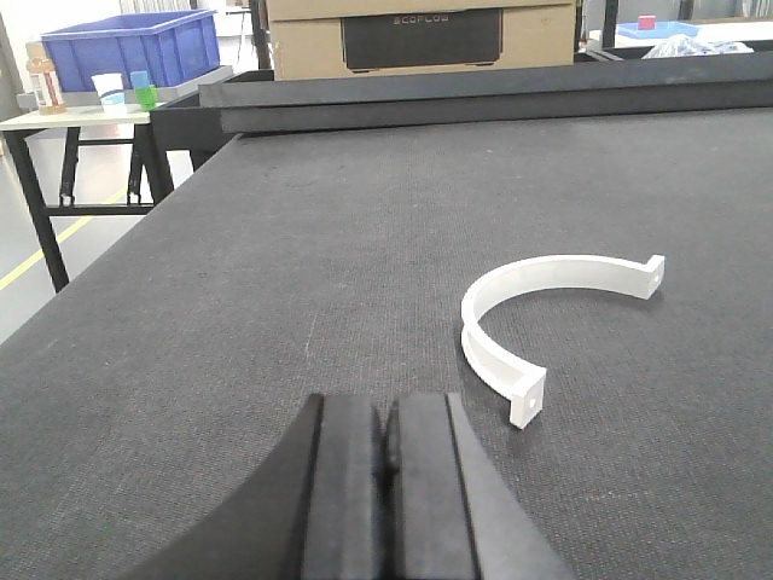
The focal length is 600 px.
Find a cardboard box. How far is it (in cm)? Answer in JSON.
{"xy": [331, 39], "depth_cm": 93.9}
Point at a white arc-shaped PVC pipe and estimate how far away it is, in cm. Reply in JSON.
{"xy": [511, 375], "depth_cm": 32.3}
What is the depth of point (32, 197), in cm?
159.4
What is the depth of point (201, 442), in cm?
32.1
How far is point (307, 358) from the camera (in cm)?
38.5
